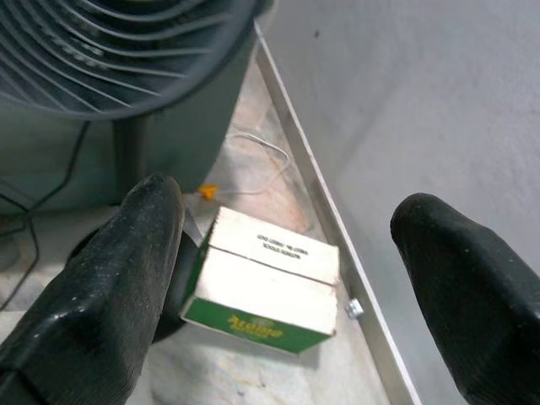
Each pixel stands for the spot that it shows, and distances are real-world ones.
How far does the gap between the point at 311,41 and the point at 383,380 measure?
0.930 m

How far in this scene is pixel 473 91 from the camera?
22.13 inches

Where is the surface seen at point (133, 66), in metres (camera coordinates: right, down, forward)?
(-0.079, -0.078, 0.200)

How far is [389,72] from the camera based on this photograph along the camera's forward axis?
73.6 centimetres

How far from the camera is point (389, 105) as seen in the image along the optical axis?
2.433ft

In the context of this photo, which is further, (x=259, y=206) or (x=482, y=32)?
(x=259, y=206)

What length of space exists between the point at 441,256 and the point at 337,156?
87.9 cm

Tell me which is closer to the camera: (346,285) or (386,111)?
(386,111)

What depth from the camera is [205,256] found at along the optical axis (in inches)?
26.04

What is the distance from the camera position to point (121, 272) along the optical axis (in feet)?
0.198

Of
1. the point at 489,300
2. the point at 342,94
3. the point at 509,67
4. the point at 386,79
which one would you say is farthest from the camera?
the point at 342,94

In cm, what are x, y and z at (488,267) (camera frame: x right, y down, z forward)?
(4.1, 1.3, 6.4)

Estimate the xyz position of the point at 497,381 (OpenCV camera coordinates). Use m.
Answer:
(0.042, 0.033, 0.062)

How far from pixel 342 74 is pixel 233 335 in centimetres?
69.3

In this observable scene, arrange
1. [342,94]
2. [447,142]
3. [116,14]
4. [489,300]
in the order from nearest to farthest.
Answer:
[489,300]
[116,14]
[447,142]
[342,94]

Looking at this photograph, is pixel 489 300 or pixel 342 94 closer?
pixel 489 300

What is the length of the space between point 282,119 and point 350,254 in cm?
55.0

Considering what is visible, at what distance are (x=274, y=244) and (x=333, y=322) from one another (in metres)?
0.195

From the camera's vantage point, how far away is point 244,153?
1081 millimetres

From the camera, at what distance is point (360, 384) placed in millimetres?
796

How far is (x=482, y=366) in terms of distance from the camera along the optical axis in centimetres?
6.5

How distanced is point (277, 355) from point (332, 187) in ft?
1.502

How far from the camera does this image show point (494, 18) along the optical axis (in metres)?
0.527
